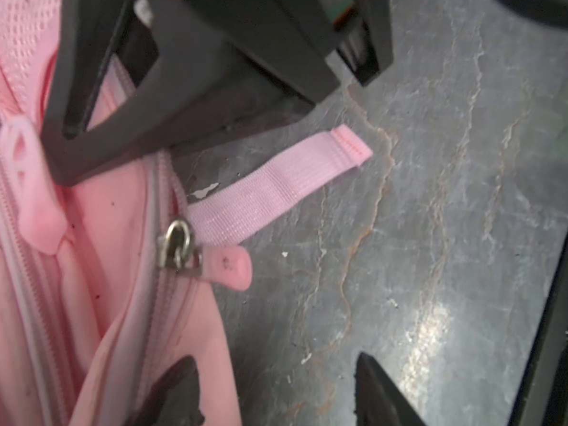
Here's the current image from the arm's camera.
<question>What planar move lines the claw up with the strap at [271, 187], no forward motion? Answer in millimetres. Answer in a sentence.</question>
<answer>Go 2 mm left and 4 mm up.</answer>
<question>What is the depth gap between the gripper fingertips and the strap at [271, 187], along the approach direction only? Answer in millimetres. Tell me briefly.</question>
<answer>Estimated 104 mm.</answer>
